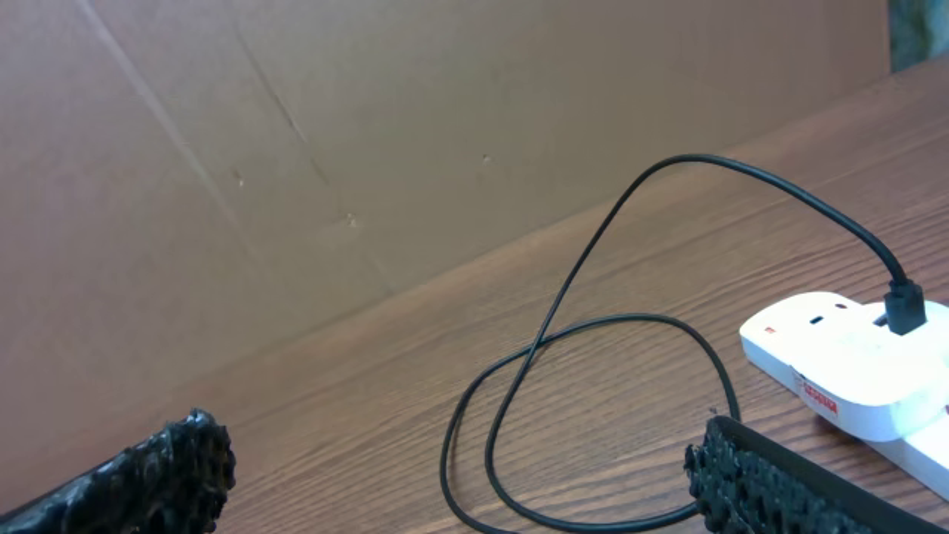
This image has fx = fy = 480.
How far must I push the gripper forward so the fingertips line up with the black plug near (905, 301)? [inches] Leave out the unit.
4.4

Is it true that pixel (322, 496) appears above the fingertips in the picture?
no

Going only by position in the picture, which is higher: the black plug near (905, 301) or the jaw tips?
the black plug near (905, 301)

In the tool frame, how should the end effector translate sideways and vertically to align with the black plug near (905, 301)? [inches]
7.5 to the right, then 1.2 down

